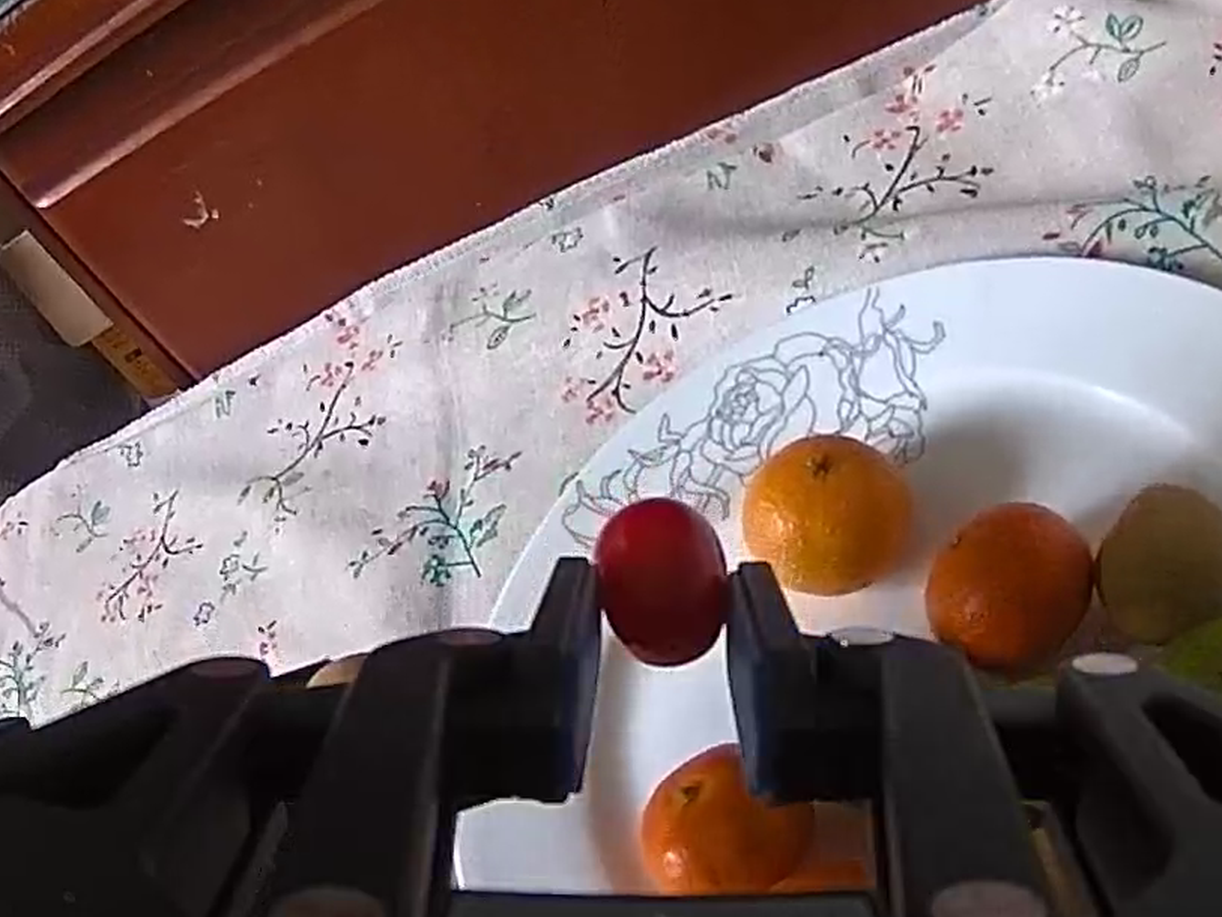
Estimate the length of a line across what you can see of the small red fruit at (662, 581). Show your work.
Actual size ≈ 2.1 cm
Edge pixels: (638, 501), (687, 662)
Size in pixels = √((687 − 638)² + (662 − 501)²) = 168 px
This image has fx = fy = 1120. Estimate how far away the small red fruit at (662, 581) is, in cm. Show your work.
Distance from the camera = focal length × actual size ÷ size in pixels = 1120 × 2.1 ÷ 168 = 14.0 cm
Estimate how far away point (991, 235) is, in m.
0.27
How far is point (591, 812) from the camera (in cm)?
21.1
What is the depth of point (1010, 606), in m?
0.18
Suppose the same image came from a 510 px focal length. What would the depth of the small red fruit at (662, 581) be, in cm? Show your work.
Distance from the camera = focal length × actual size ÷ size in pixels = 510 × 2.1 ÷ 168 = 6.4 cm
